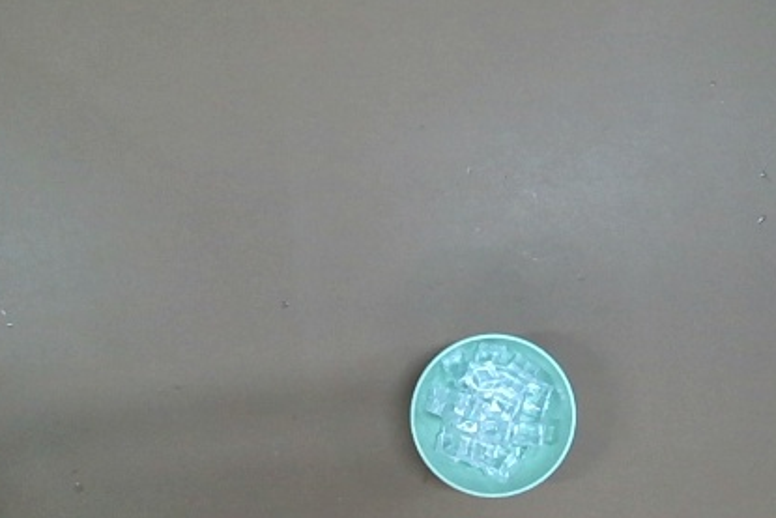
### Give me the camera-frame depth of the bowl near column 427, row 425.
594 mm

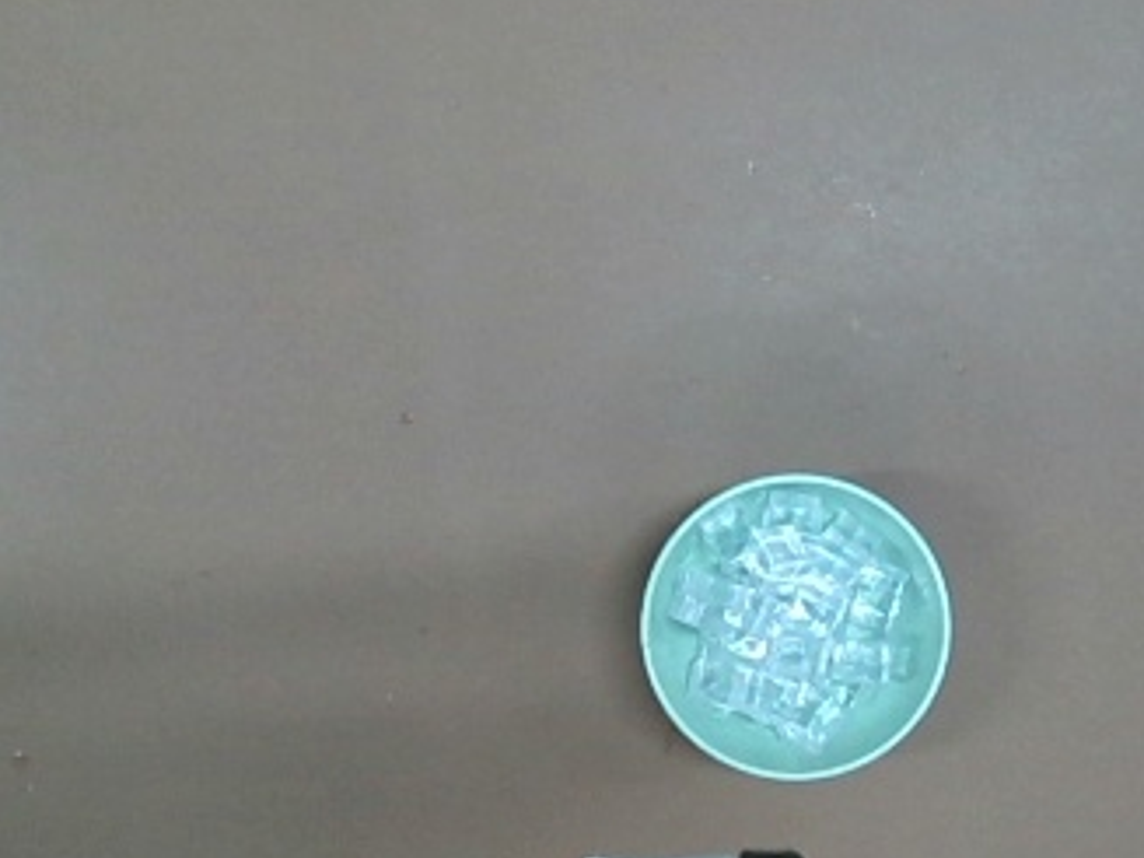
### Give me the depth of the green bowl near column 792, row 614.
596 mm

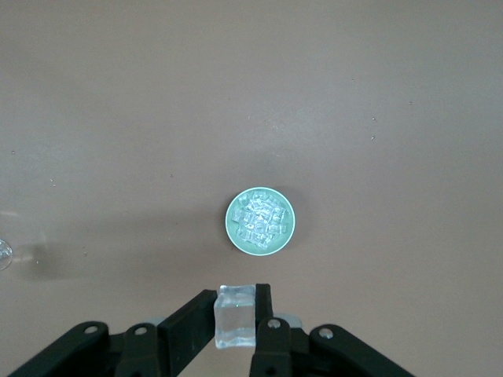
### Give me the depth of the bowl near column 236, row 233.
597 mm

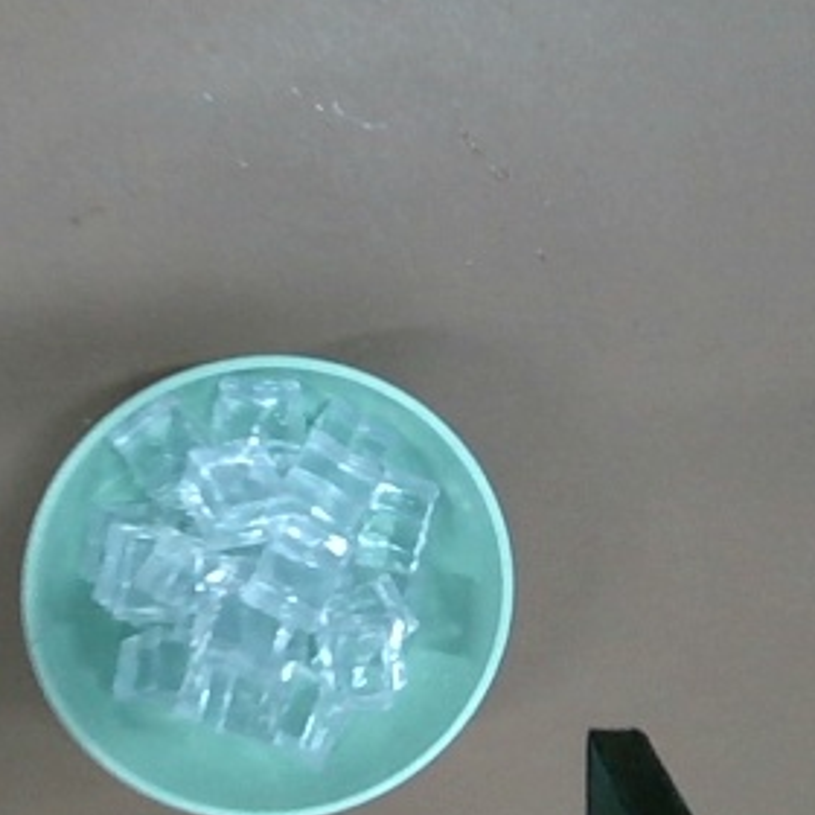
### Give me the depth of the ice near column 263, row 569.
309 mm

